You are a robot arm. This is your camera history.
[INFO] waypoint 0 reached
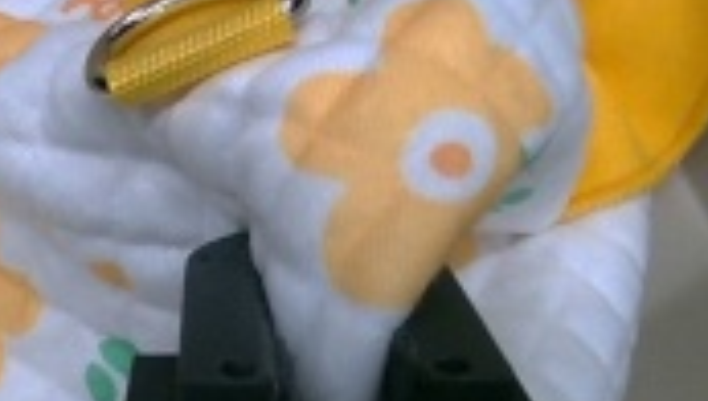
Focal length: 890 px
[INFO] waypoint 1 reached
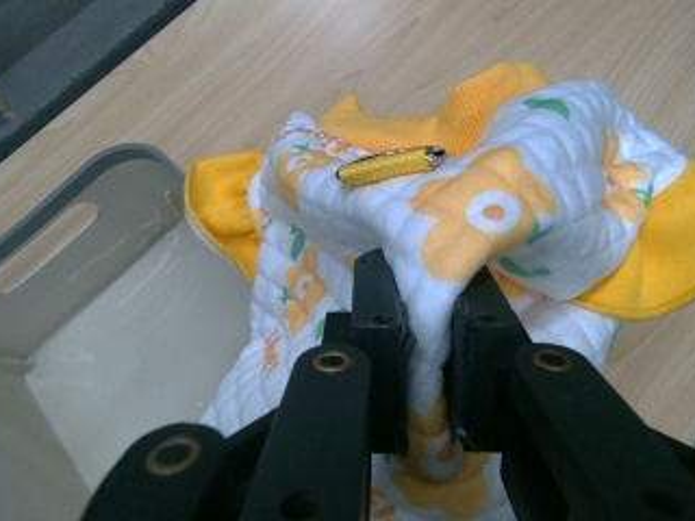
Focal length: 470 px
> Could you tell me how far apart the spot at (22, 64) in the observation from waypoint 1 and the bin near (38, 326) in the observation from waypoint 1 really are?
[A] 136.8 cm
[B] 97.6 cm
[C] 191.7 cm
A
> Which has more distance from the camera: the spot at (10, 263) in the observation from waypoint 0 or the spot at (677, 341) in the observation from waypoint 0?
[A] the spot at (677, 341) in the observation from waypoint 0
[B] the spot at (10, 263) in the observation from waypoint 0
A
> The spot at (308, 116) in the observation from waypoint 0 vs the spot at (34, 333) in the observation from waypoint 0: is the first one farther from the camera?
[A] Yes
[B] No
B
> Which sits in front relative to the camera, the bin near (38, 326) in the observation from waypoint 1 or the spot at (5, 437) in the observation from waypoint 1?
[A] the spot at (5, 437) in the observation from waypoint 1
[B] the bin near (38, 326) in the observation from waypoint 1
A
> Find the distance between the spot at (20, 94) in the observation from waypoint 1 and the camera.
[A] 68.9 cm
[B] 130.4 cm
B
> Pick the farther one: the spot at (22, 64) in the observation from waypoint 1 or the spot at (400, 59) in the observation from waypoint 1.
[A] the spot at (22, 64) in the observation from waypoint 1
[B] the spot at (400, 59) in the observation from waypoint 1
A
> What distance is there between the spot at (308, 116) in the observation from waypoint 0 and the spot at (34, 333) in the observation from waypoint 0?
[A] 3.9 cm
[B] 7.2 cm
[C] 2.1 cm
B
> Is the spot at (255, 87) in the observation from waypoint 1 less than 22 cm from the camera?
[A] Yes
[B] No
B
